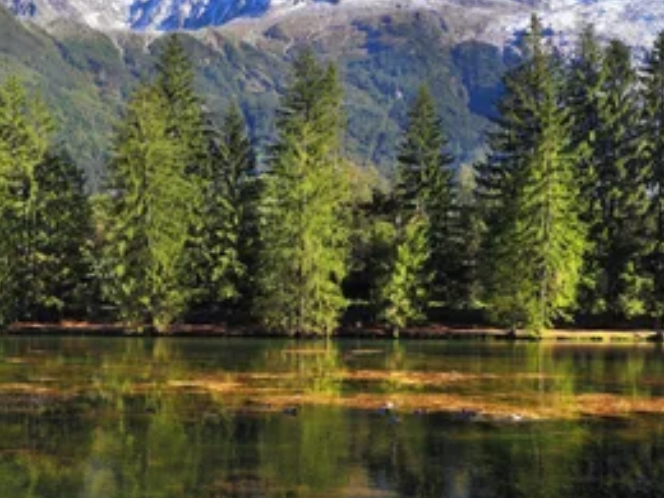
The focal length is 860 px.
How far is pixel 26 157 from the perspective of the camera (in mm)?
72309

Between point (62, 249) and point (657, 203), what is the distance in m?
47.2

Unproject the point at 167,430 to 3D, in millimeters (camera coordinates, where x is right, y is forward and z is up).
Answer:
(-4618, 23501, -5109)

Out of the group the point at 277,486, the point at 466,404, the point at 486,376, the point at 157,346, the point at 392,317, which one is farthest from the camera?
the point at 392,317

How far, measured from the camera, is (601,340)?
64.3 m

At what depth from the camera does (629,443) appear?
77.4ft

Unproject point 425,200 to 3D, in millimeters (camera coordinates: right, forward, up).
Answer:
(7251, 73092, 3786)

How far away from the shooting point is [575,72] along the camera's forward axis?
77.2 metres

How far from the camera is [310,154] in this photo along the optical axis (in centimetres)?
6882

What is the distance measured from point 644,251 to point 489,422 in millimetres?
47075

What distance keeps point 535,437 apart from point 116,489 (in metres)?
12.4

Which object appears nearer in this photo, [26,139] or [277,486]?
[277,486]

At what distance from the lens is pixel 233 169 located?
75.3m

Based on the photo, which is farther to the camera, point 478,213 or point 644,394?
point 478,213

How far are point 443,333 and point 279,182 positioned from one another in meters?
16.8

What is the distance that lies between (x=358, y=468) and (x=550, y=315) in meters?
47.0

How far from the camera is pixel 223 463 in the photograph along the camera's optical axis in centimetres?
1927

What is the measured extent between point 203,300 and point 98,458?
2025 inches

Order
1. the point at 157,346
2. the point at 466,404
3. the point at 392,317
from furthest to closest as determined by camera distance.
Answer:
the point at 392,317
the point at 157,346
the point at 466,404

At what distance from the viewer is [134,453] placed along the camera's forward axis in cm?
2009

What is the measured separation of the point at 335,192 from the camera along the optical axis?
69.1 m

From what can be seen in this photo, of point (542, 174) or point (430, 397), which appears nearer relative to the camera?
point (430, 397)

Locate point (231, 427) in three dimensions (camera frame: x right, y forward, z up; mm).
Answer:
(-2876, 24209, -5132)
